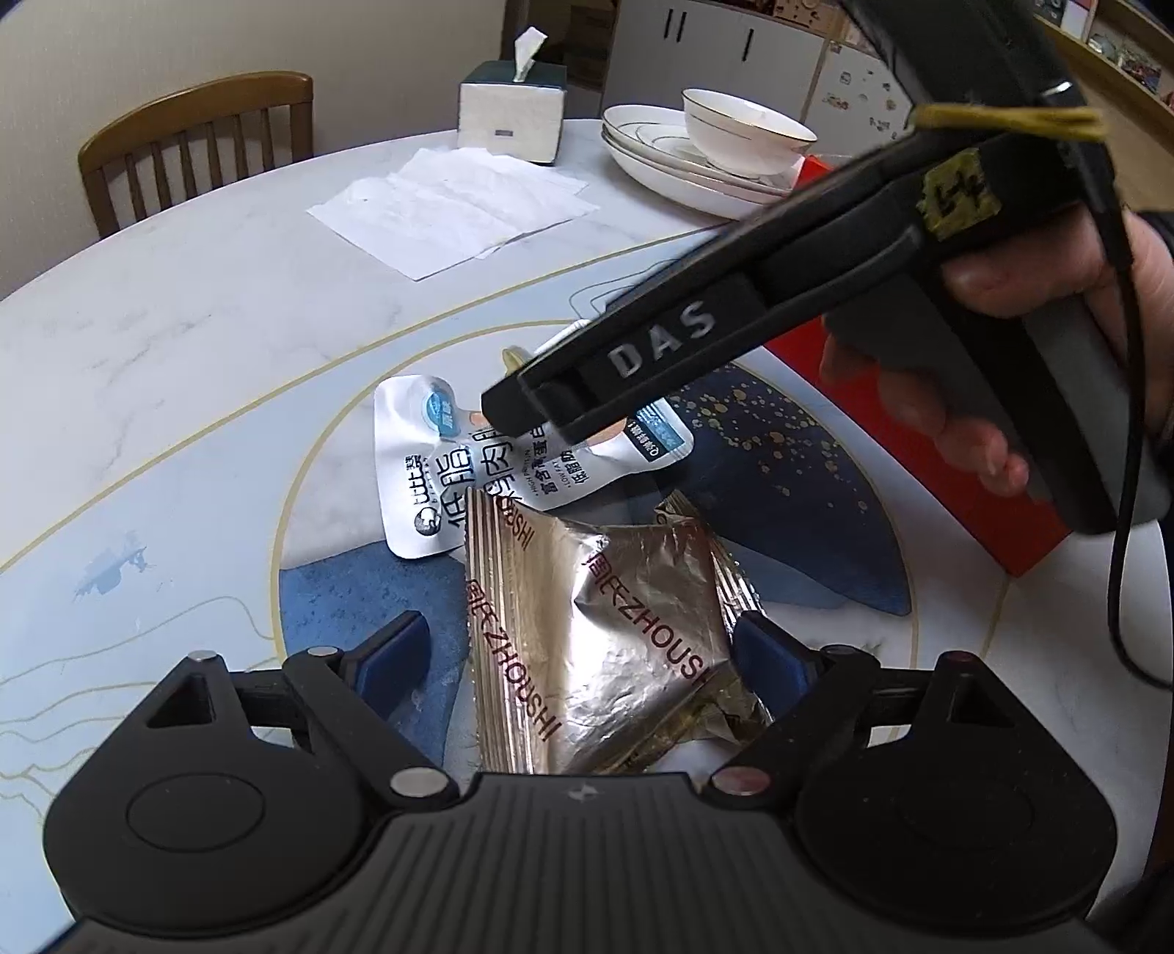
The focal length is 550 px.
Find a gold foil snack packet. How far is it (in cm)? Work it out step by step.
Position in the image: (610, 624)
Edges: (469, 635), (732, 624)
Span in pixels = √((732 − 469)² + (635 − 624)²) = 263 px
Physical span ≈ 6.3 cm
Distance from the camera = focal length × physical span ÷ span in pixels = 550 × 6.3 ÷ 263 = 13.2 cm
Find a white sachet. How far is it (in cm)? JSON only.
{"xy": [434, 492], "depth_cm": 18.2}
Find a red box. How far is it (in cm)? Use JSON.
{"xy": [918, 456], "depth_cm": 23.5}
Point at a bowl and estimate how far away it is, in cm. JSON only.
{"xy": [742, 129], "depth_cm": 32.3}
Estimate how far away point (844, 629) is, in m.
0.183
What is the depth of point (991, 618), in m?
0.194
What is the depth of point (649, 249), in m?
0.335
